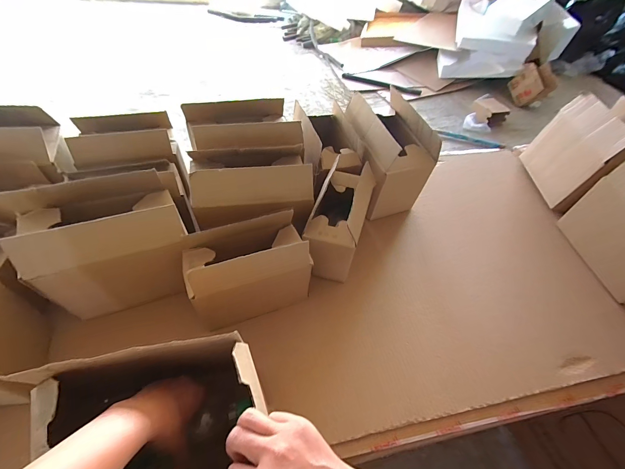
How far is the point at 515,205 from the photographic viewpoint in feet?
2.791

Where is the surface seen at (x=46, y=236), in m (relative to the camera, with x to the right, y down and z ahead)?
(-0.359, 0.002, 0.394)

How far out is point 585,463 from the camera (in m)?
0.908

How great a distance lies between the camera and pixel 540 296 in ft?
2.711

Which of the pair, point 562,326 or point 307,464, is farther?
point 562,326

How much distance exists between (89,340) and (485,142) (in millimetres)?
2804

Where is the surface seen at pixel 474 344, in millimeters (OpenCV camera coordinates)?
(359, 244, 646)

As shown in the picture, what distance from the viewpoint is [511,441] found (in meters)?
1.094

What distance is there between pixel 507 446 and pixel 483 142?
2183 millimetres

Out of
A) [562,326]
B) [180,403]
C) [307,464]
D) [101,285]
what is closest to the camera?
[307,464]

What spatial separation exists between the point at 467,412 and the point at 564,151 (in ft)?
2.455

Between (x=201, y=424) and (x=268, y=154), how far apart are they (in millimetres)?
475

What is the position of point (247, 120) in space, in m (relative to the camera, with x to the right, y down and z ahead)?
(-0.154, -0.270, 0.690)

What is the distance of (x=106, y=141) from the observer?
1.976ft

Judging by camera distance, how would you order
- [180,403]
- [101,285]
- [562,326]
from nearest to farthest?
[180,403], [101,285], [562,326]

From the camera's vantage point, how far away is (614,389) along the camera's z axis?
53.7 centimetres

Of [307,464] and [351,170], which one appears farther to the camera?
[351,170]

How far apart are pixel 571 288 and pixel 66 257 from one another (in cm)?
106.9

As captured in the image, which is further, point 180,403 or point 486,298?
point 486,298

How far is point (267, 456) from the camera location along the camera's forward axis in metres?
0.237

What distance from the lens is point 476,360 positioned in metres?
0.641

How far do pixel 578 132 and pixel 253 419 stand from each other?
0.989 m

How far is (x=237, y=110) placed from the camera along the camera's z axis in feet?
2.201
